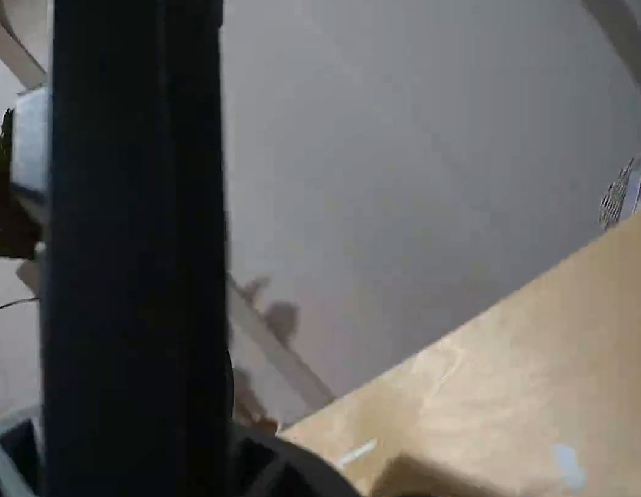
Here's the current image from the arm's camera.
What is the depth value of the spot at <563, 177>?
I'd say 69.3 inches.
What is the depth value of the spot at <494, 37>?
I'd say 63.8 inches.
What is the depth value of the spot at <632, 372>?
I'd say 19.1 inches.
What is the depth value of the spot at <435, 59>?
I'd say 64.4 inches.
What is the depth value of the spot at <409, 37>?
I'd say 63.5 inches.
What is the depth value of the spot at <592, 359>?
I'd say 20.6 inches.
